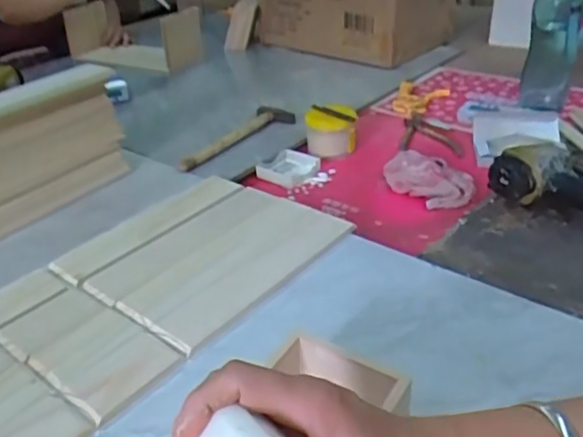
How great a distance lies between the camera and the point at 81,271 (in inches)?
25.07

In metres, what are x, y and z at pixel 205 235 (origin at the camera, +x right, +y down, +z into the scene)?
(-0.104, 0.020, 0.692)

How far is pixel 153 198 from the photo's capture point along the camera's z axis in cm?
79.7

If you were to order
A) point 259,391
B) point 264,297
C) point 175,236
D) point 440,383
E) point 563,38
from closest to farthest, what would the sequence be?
1. point 259,391
2. point 440,383
3. point 264,297
4. point 175,236
5. point 563,38

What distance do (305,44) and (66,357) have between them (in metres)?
1.07

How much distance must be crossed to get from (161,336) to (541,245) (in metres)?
0.45

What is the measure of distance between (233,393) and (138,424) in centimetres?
23.2

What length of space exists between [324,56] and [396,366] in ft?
3.21

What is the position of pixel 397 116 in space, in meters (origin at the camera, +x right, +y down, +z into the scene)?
(0.193, -0.185, 1.068)

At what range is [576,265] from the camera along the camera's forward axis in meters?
0.65

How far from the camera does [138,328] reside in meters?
0.56

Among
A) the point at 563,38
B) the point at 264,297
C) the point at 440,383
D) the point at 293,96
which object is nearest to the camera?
the point at 440,383

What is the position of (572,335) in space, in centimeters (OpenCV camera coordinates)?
(25.6, 10.7, 54.5)

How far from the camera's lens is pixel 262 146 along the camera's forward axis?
0.93m

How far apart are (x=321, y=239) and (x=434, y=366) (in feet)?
0.74

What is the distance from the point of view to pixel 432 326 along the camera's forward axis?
0.56 metres

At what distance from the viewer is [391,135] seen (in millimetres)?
1009

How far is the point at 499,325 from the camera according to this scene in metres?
0.56

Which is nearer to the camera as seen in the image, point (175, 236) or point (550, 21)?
point (175, 236)

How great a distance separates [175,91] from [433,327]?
0.81 metres

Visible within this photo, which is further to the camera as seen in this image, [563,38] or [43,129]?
[563,38]

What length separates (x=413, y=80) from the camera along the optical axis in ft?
4.01

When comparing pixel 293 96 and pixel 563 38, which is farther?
pixel 293 96
